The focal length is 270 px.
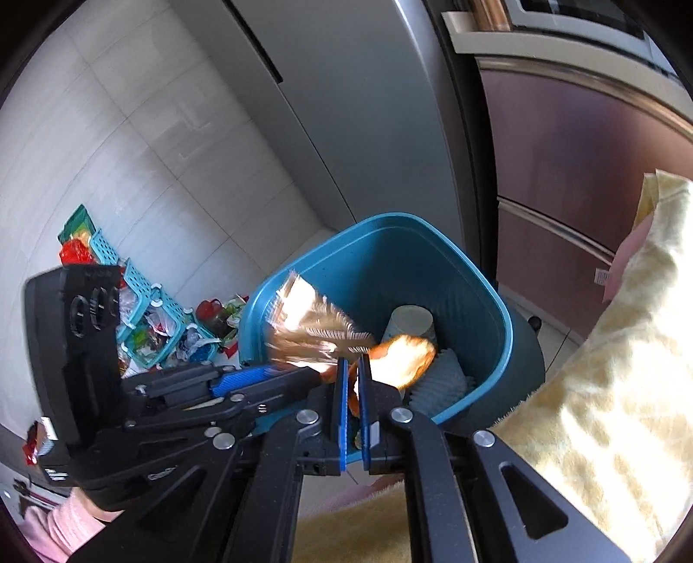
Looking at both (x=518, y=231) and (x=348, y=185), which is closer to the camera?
(x=518, y=231)

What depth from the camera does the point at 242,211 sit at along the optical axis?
3.749 ft

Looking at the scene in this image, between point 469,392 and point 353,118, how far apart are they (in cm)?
59.6

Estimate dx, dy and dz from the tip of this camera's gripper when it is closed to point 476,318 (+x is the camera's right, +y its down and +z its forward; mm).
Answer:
(96, -22, 58)

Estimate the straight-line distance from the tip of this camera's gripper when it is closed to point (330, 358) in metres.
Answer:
0.04

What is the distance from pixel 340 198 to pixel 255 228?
51.0 centimetres

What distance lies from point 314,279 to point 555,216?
48.6 cm

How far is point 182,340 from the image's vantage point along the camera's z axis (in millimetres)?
1055

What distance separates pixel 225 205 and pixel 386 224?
1097 millimetres

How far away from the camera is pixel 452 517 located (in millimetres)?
39

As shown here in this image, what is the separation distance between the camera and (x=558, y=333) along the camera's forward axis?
612 millimetres

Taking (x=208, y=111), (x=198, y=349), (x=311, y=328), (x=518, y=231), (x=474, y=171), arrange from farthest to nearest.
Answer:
(x=198, y=349) > (x=208, y=111) > (x=518, y=231) > (x=474, y=171) > (x=311, y=328)

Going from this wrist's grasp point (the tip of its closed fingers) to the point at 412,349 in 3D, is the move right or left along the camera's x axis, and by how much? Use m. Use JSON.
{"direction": "right", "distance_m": 0.036}

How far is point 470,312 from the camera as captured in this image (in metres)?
0.20

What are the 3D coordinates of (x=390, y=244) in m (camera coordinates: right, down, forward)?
(0.040, -0.055, 0.255)

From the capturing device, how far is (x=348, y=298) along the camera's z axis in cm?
30.0

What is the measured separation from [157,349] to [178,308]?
224 millimetres

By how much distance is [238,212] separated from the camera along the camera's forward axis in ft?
3.71

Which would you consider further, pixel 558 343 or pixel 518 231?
pixel 558 343

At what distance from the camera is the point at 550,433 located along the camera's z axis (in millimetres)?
66

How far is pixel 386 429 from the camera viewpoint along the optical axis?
75mm

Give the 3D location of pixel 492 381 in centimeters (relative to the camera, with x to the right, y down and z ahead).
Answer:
(7.9, 4.5, 12.7)

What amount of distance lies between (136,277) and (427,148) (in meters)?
1.15

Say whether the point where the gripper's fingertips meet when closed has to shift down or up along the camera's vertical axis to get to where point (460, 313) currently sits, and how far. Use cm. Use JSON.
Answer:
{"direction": "up", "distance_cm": 2.5}

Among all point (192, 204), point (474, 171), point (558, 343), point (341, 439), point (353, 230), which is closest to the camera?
point (341, 439)

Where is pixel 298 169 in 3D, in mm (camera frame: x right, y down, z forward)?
(-213, -555, 1020)

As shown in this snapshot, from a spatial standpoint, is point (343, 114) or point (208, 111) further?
point (208, 111)
